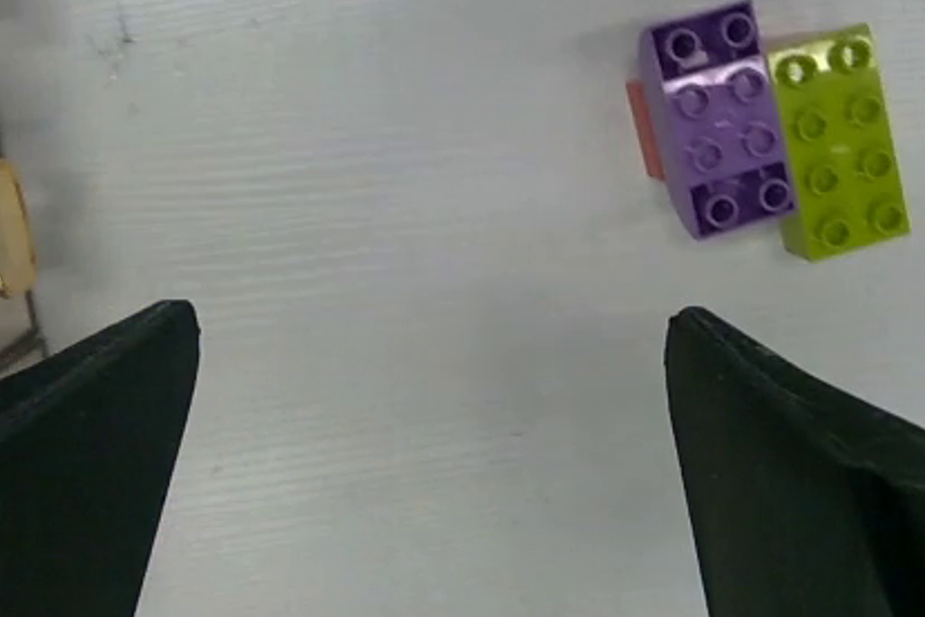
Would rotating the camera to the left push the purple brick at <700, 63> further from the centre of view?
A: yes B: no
A
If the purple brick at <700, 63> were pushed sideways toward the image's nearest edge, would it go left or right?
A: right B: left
A
